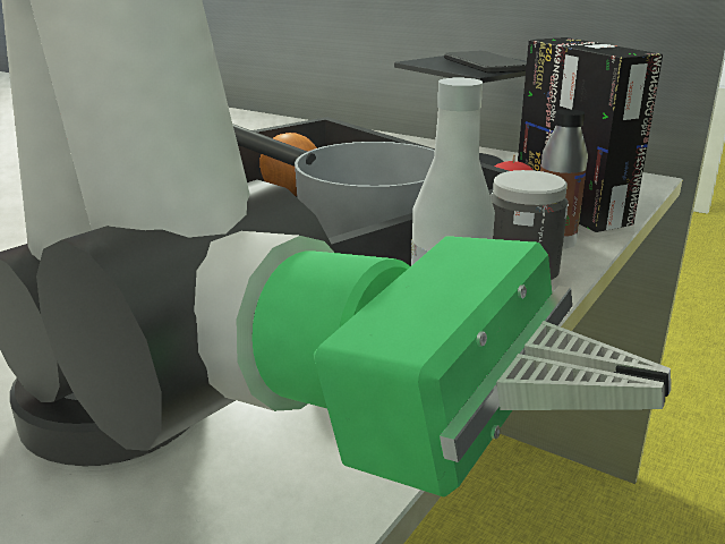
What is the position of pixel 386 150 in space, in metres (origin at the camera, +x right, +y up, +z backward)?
(0.029, 0.145, -0.843)

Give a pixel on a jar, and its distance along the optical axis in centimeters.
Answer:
[531, 211], 67.1 centimeters

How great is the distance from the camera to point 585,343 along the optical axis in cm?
24.9

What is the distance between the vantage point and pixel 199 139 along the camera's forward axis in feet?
1.06

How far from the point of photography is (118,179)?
12.38 inches

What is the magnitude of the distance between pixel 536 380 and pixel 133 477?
0.33m

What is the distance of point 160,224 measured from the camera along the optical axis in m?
0.32

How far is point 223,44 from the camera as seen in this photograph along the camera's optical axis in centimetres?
154.6

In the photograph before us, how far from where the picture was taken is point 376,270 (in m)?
0.28

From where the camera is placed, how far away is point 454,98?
47.2 cm

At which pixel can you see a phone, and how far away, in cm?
[486, 61], 98.3 cm

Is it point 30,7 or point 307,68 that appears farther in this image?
point 307,68

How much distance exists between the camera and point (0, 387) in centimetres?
55.8

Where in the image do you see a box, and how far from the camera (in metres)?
(608,121), 0.787 metres

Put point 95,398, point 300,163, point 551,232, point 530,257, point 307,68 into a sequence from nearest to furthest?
point 530,257
point 95,398
point 551,232
point 300,163
point 307,68

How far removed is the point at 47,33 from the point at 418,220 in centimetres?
27.4

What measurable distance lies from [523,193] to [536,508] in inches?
32.91

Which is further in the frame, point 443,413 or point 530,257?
point 530,257

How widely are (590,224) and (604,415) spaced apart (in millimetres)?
630

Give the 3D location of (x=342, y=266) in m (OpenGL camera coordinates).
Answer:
(-0.008, 0.002, -0.281)
